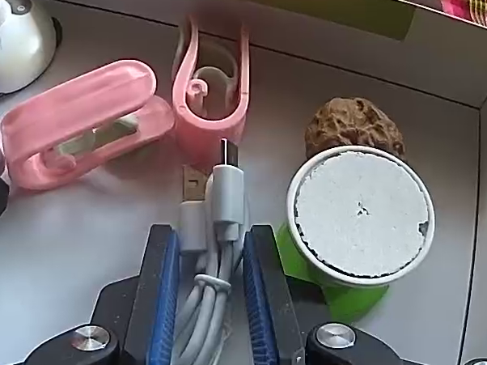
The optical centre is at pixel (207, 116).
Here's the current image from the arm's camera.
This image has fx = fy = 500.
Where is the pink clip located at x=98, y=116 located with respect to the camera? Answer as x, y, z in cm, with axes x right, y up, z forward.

(-2.8, 0.0, 12.7)

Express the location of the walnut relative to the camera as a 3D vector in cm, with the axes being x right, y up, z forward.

(3.5, -0.2, 12.5)

